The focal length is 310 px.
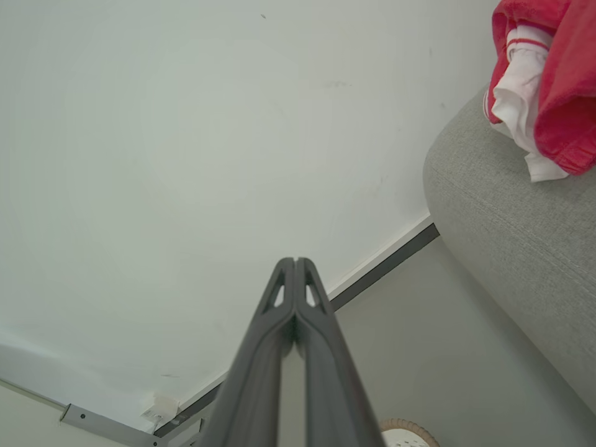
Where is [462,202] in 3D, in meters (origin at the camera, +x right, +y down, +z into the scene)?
(0.172, -0.022, 0.320)

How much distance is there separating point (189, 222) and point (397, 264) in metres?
0.511

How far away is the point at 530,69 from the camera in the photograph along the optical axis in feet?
0.702

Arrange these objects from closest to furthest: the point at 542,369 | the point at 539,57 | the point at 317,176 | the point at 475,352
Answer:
the point at 539,57
the point at 542,369
the point at 475,352
the point at 317,176

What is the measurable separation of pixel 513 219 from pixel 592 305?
0.089m

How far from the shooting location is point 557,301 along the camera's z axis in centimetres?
20.6

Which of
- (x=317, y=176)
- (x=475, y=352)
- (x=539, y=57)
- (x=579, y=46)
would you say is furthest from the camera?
(x=317, y=176)

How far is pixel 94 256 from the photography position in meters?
0.699

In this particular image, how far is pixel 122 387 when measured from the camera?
922mm

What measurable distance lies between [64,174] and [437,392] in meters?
0.826

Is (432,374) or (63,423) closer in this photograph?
(432,374)

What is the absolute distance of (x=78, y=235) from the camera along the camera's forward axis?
26.50 inches

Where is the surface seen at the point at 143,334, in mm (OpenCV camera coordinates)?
(-433, 311, 822)

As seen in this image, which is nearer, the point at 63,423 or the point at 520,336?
the point at 520,336

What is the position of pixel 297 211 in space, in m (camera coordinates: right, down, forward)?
(-0.001, -0.026, 0.684)

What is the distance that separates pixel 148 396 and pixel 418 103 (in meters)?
1.132

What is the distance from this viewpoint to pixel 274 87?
56.7cm

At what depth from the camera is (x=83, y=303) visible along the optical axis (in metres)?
0.761

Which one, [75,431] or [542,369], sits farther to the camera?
[75,431]

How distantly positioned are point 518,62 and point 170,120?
541mm

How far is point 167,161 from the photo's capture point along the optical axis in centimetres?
61.5

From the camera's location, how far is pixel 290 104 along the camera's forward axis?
22.95 inches

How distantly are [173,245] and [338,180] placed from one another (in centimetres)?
40.1
